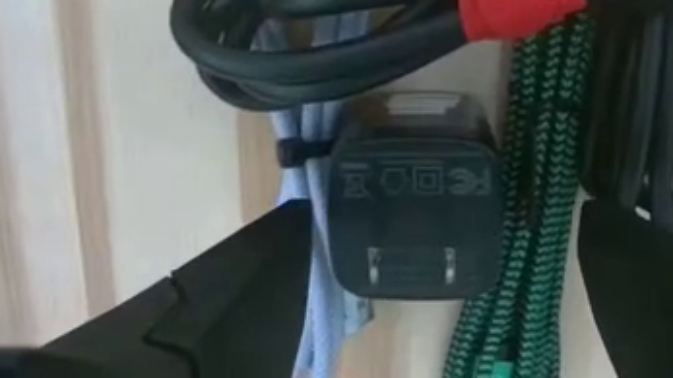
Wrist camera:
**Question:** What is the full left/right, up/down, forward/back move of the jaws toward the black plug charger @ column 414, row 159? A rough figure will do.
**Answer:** left by 1 centimeter, then up by 1 centimeter, then forward by 0 centimeters

